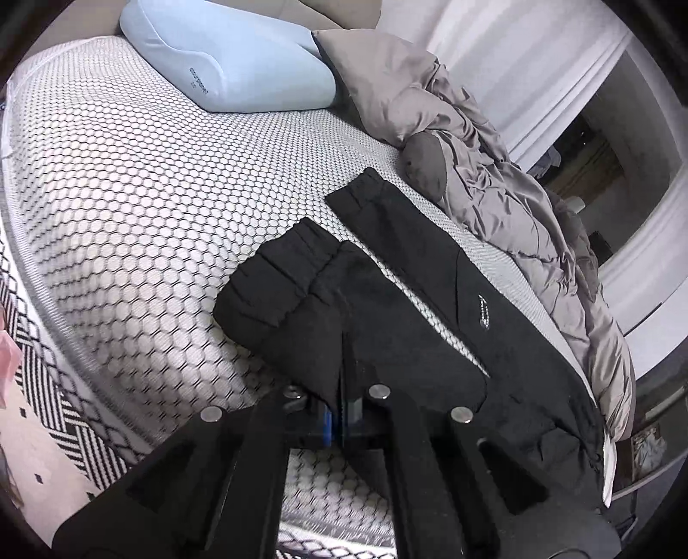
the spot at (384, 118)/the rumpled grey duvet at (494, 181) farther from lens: The rumpled grey duvet at (494, 181).
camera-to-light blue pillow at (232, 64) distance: 27.8 cm.
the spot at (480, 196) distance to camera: 60.6 cm.
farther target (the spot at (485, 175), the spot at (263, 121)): The spot at (485, 175).
